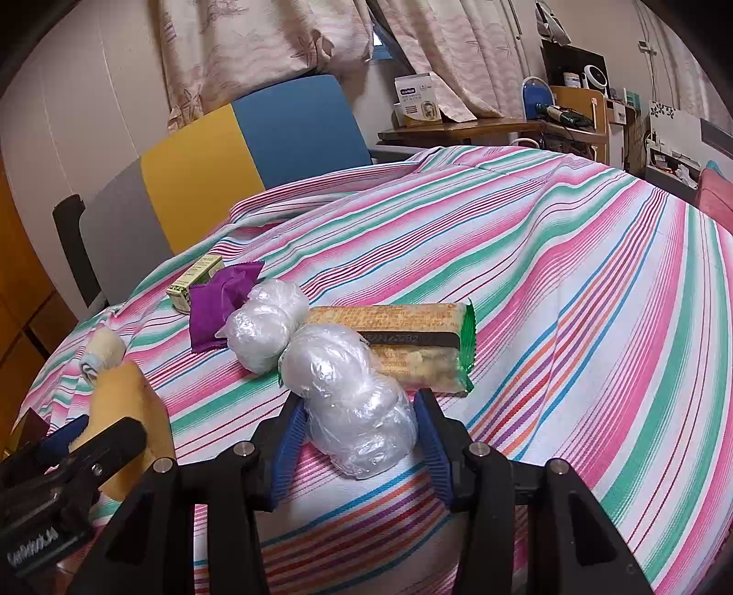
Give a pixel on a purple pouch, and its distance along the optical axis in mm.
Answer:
(220, 306), 196 mm

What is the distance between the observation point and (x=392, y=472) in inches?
4.10

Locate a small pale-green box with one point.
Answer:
[195, 279]

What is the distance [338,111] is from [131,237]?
0.839 m

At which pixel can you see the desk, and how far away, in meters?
(572,320), 0.129 meters

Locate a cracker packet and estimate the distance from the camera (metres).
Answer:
(412, 347), 0.128 metres

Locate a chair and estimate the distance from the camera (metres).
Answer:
(220,165), 0.721 metres

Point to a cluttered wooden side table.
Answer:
(458, 128)

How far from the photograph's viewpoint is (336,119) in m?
0.773

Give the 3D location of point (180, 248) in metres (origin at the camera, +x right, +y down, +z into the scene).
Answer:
(-0.601, -0.241, 0.785)

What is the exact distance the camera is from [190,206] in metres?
0.741

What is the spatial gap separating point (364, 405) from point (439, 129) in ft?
3.202

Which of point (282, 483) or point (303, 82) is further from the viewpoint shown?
point (303, 82)

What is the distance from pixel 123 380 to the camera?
0.407 ft

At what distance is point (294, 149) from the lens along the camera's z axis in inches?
30.38

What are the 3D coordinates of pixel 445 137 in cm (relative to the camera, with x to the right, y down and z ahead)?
(27.0, -57.6, 71.9)

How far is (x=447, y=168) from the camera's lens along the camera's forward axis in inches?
16.16

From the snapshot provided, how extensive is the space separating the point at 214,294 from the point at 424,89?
113.0cm

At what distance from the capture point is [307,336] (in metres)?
0.114

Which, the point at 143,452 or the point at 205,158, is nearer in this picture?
the point at 143,452

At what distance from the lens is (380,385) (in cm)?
10.3

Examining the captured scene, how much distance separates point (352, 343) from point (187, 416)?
0.134 meters

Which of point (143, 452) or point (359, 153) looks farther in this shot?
point (359, 153)
